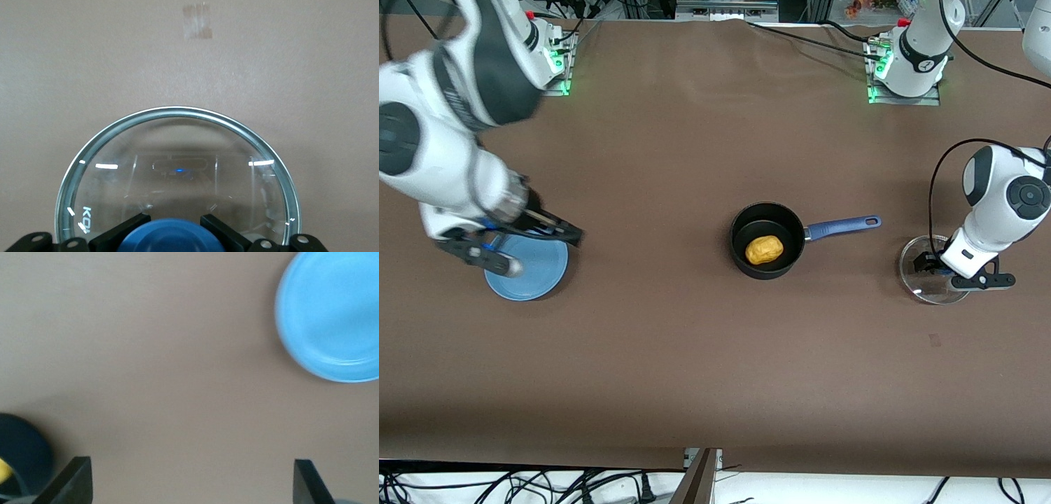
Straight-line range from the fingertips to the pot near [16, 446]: 411mm.
